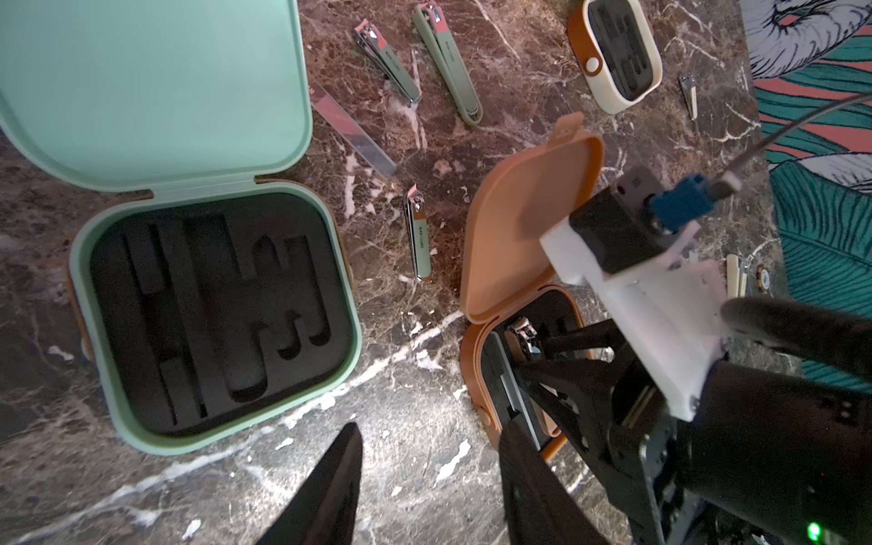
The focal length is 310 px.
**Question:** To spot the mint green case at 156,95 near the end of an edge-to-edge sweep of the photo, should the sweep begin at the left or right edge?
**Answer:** Right

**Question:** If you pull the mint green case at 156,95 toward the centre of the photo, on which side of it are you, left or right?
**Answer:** Right

